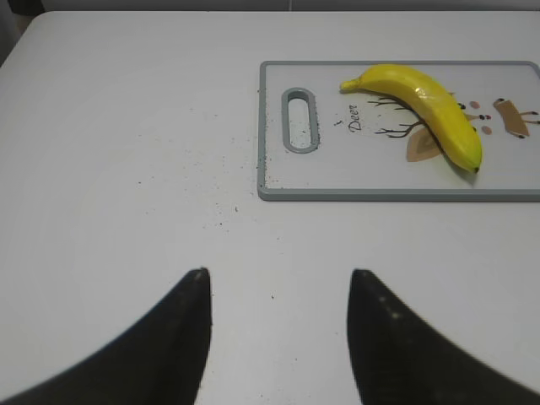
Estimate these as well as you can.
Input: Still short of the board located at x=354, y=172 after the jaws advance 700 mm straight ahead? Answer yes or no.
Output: no
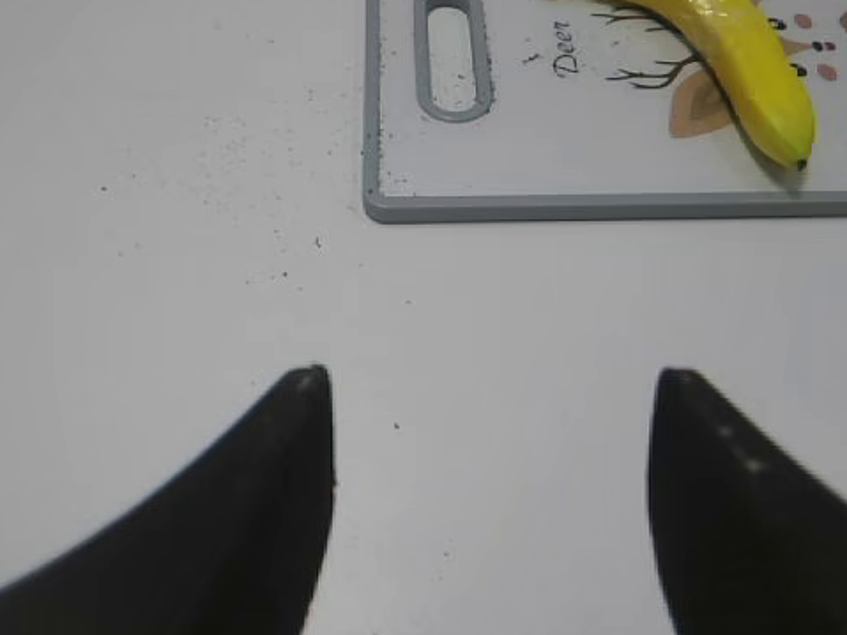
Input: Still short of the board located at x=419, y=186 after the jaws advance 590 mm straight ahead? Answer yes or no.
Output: no
